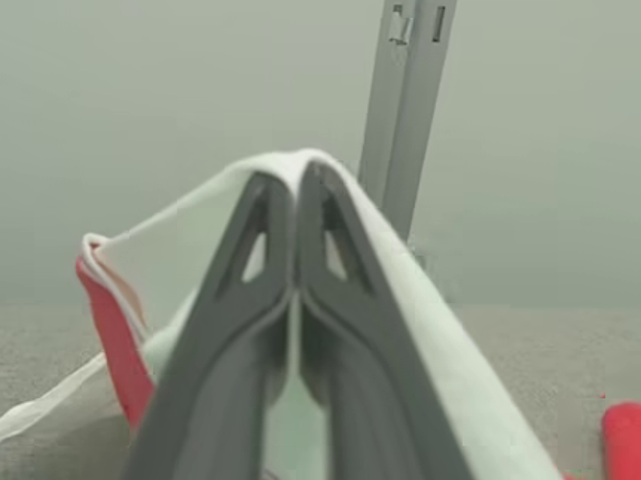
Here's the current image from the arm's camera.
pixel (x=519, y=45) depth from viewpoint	24.3 inches
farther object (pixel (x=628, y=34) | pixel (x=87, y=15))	Pixel (x=628, y=34)
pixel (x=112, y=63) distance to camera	21.6 inches
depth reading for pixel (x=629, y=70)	25.6 inches
